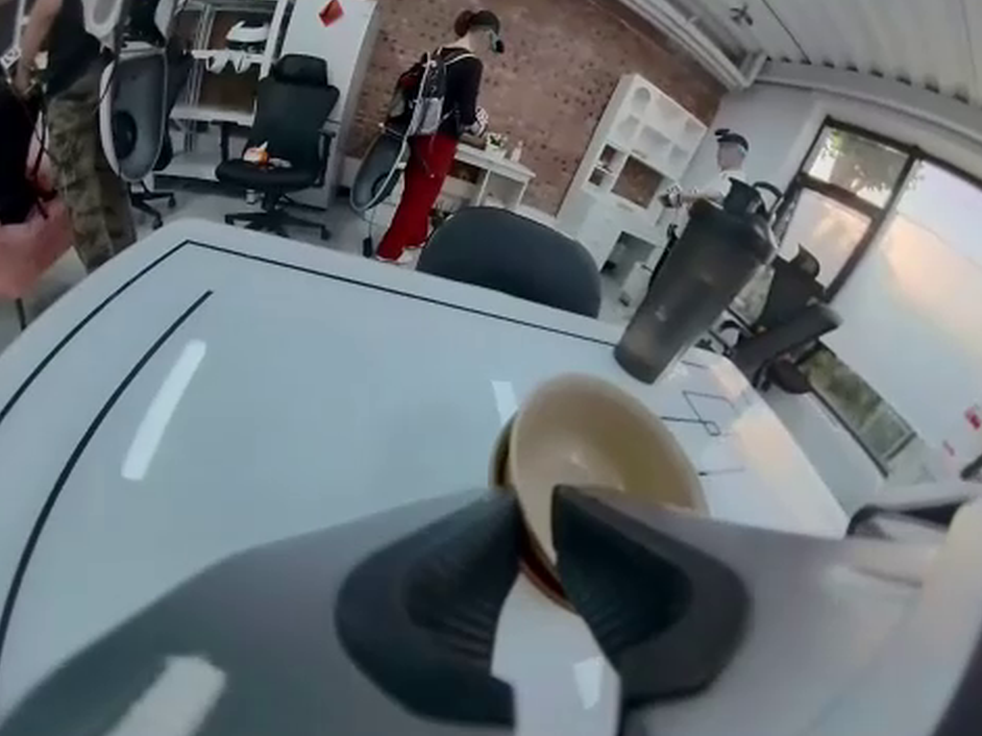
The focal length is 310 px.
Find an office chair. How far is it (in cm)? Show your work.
Pixel: (509, 257)
Edge pixels: (432, 232), (600, 276)
Size in the image = √((600 − 432)² + (276 − 232)²) = 174 px
True size ≈ 41.0 cm
Distance from the camera = focal length × true size ÷ size in the image = 310 × 41.0 ÷ 174 = 73.0 cm
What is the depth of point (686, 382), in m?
0.374
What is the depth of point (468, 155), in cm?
220.5
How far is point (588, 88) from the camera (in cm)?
252.9
